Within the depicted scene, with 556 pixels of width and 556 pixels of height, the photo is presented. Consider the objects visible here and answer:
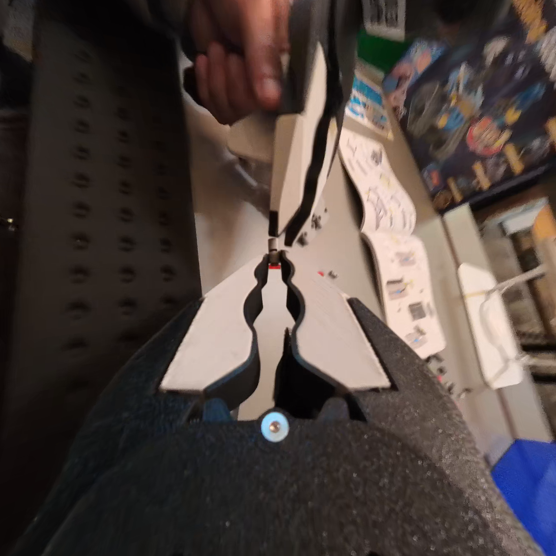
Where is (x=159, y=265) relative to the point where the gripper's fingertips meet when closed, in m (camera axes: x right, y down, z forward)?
(-0.082, 0.006, 0.011)

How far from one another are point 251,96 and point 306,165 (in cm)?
7.1

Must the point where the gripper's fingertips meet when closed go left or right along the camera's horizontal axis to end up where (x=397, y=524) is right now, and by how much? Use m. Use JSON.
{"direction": "right", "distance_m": 0.021}

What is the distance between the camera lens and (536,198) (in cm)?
178.6

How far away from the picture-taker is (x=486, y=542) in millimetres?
37

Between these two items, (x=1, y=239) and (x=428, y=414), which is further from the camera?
(x=1, y=239)

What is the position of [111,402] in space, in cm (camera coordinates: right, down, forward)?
(-4.3, 3.2, 6.0)

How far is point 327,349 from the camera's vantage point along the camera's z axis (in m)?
0.07

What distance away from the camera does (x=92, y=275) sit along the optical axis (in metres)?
0.14

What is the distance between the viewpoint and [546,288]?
2.82m

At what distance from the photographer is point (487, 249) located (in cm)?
263.3

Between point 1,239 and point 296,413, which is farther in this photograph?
point 296,413

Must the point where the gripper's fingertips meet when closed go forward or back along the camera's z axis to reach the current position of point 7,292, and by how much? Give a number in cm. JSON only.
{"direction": "back", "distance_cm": 2.4}

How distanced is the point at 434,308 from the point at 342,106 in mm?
335

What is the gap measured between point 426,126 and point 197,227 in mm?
510

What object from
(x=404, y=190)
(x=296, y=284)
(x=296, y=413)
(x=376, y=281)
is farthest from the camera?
(x=404, y=190)

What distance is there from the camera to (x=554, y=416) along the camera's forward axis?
226.5cm

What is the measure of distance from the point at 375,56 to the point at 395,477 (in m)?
0.69

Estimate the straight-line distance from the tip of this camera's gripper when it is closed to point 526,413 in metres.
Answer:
0.62

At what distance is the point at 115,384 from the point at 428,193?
58.6cm

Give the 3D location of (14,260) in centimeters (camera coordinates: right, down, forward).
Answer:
(-15.0, -1.0, 13.3)

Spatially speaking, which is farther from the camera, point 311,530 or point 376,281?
point 376,281

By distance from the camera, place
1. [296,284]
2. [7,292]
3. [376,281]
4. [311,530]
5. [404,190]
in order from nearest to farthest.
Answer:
[311,530]
[296,284]
[7,292]
[376,281]
[404,190]

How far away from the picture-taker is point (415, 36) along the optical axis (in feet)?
0.49

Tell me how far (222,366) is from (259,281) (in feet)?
0.16

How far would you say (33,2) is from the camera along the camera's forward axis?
173 mm

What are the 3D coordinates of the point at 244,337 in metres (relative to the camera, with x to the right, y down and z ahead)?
(-0.011, 0.020, 0.078)
